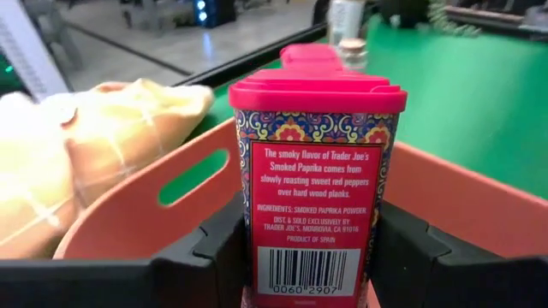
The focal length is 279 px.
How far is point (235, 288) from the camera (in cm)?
7.5
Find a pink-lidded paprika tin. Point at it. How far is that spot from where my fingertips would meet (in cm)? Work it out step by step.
Where the fingertips would meet: pixel (302, 205), depth ~ 11.0 cm
Pink-lidded paprika tin: pixel (315, 162), depth ~ 7.1 cm
Ahead = object depth - fingertip depth = 7.1 - 11.0 = -3.9 cm
Right of the fingertips ~ 0.0 cm
Down from the fingertips ~ -1.8 cm
Straight-line distance = sqrt(ahead**2 + right**2 + down**2) = sqrt((-3.9)**2 + 0.0**2 + (-1.8)**2) = 4.3 cm
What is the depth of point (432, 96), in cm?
35.0
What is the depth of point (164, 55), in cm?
293.4
